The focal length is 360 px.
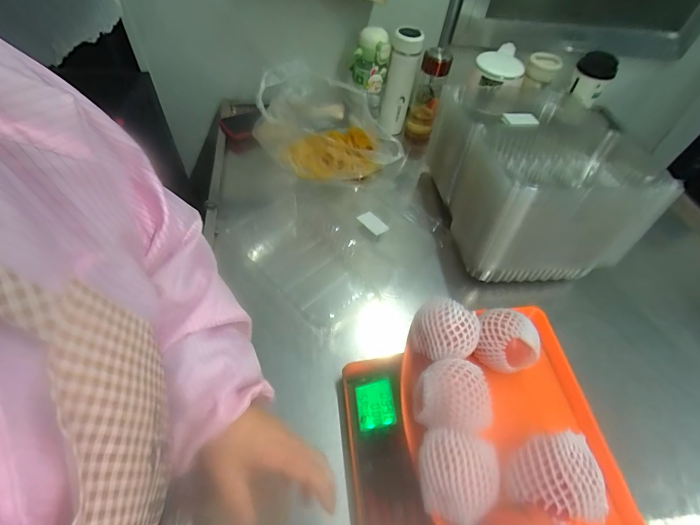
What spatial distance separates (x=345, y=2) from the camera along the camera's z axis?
2.415 ft

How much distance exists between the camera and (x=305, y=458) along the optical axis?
1.113 ft

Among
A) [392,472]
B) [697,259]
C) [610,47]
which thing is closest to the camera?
[392,472]

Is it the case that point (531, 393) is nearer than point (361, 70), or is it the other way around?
point (531, 393)

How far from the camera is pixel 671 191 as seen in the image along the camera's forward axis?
1.694ft

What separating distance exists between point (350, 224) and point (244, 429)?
459 millimetres

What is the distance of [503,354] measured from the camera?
1.359 ft

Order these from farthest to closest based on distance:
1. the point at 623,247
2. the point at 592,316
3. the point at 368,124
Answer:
the point at 368,124, the point at 592,316, the point at 623,247

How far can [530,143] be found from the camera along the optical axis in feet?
2.12

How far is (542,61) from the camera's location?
82.1cm

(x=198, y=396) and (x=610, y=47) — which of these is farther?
(x=610, y=47)

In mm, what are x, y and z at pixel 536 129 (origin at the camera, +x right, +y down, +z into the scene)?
(343, -245, 663)

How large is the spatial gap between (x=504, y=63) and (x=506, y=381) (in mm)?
690

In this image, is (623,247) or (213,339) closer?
(213,339)

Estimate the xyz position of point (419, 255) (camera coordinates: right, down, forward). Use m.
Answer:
(0.140, -0.014, 0.722)

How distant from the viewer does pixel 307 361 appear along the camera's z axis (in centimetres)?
58.0

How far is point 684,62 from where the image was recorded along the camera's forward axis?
3.024 ft

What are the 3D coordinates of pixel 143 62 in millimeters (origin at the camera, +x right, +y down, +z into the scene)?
(-469, -453, 815)

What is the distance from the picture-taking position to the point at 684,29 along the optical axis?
863 millimetres

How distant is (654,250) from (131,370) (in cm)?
137.8

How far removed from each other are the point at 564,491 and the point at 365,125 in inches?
28.73

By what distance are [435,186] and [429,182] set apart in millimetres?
27

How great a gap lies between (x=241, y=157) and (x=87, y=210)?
702mm
